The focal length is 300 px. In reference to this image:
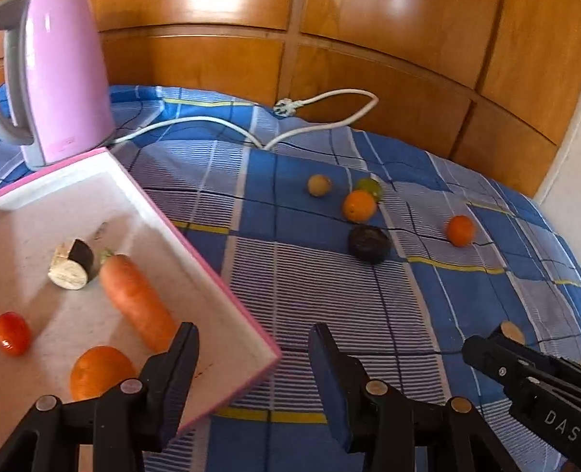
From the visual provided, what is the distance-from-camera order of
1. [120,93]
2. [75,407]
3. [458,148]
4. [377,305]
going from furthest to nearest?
1. [458,148]
2. [120,93]
3. [377,305]
4. [75,407]

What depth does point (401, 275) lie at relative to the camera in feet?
0.88

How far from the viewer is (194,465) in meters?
0.12

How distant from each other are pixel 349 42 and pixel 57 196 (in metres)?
0.49

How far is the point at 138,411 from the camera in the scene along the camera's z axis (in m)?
0.06

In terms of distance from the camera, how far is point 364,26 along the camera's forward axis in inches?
15.65

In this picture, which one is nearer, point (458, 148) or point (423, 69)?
point (423, 69)

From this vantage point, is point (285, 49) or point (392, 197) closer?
point (392, 197)

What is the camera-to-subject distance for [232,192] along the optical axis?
297 millimetres

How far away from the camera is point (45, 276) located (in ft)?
0.57

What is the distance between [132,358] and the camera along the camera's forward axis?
15.0cm

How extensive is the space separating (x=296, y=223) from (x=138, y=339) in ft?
0.59

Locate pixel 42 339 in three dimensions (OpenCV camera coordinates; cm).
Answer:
(-16.5, 6.9, 13.7)

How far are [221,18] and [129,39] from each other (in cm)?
16.4

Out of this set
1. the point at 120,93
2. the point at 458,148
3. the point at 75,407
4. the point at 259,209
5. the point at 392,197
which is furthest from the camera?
the point at 458,148

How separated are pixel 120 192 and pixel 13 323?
0.17 meters

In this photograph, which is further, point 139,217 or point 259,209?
point 259,209

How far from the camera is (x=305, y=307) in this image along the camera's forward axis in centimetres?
21.5

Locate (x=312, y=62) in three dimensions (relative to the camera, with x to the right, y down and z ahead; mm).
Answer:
(47, -296, 442)

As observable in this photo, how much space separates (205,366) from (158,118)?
412 mm

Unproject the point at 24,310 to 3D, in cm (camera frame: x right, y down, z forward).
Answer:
(-19.3, 5.3, 14.6)

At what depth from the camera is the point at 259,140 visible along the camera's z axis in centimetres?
41.4

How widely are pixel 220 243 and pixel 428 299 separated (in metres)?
0.20
